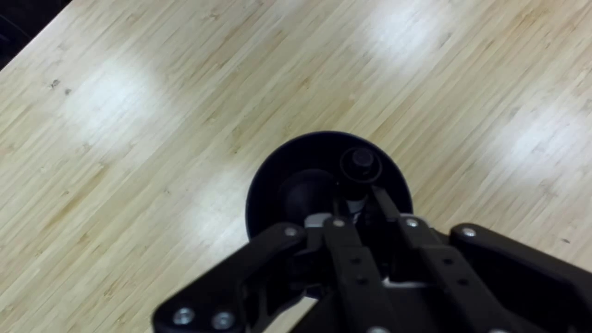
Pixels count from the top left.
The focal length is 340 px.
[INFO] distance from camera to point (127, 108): 30 cm
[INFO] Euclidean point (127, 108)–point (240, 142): 10 cm
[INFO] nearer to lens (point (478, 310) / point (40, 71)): Point (478, 310)
